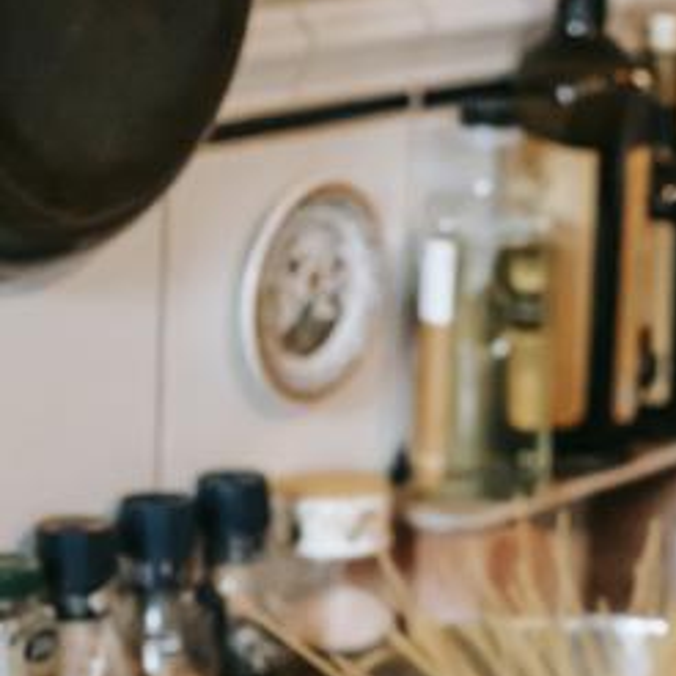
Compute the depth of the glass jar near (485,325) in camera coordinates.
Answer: Relative to the camera, the glass jar near (485,325) sits at a depth of 2.56 metres.
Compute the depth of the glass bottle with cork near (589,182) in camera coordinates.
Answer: Relative to the camera, the glass bottle with cork near (589,182) sits at a depth of 2.58 metres.
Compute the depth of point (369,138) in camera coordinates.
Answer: Relative to the camera, point (369,138) sits at a depth of 2.51 metres.
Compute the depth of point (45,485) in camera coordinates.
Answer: Relative to the camera, point (45,485) sits at a depth of 2.32 metres.
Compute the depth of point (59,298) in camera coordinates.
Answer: Relative to the camera, point (59,298) sits at a depth of 2.30 metres.
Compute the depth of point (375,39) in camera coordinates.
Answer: Relative to the camera, point (375,39) sits at a depth of 2.46 metres.
